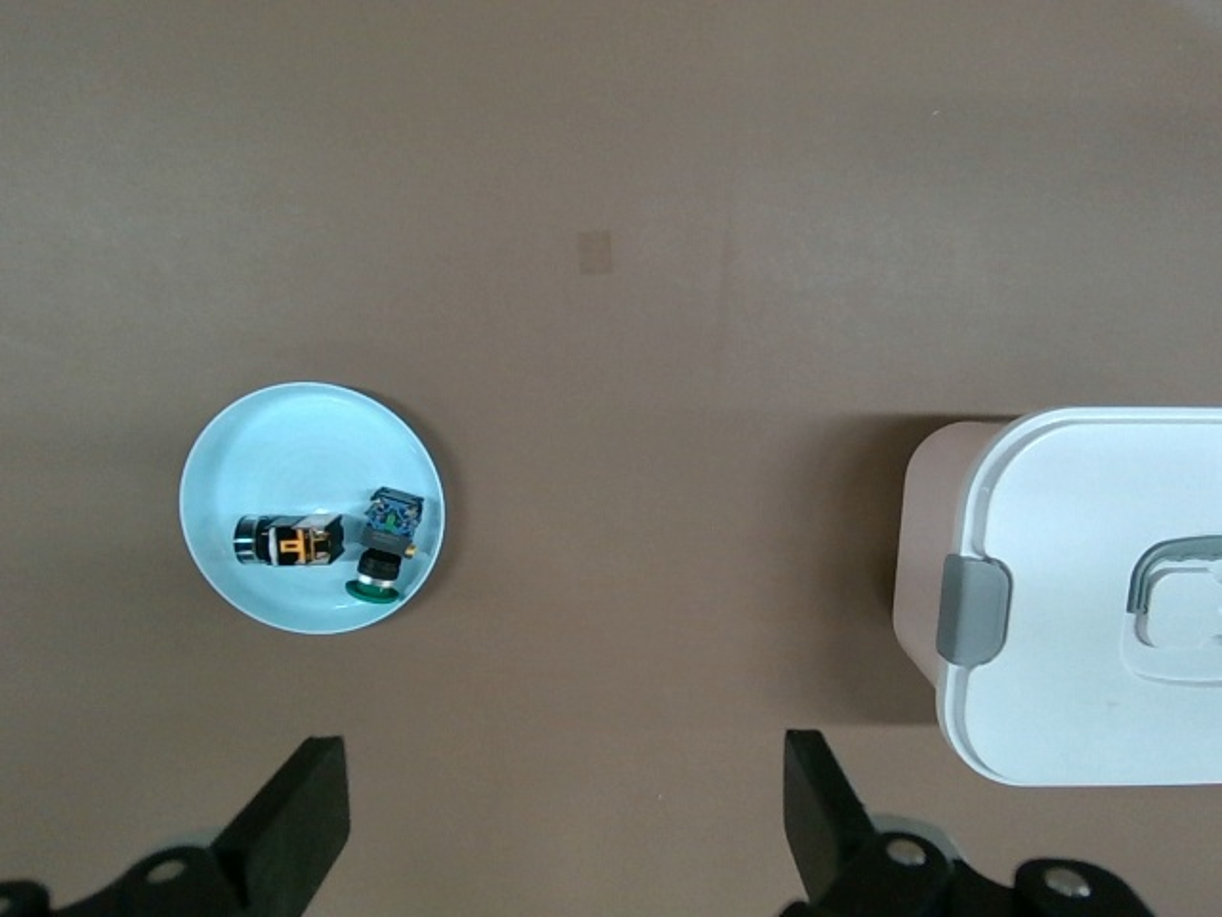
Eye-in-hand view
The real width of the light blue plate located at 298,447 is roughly 0.185 m.
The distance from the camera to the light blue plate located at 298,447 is 0.534 m.
